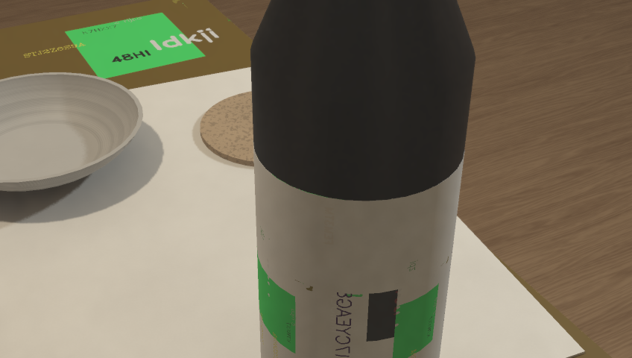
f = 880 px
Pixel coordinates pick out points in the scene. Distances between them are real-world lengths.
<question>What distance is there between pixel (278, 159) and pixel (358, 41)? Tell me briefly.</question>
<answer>It comes to 52 mm.</answer>
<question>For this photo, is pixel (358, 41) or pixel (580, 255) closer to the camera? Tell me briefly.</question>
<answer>Pixel (358, 41).</answer>
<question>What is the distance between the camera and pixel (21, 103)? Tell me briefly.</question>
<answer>Close to 618 mm.</answer>
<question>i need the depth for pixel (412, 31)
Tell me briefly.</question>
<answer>Depth: 267 mm.</answer>
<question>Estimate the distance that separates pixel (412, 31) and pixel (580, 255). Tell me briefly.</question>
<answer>Roughly 1415 mm.</answer>
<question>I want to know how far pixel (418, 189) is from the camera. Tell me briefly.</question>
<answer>Estimated at 292 mm.</answer>
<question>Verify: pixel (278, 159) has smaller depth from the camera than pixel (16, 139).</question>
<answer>Yep.</answer>
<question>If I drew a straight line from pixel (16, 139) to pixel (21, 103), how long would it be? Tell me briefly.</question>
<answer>About 34 mm apart.</answer>
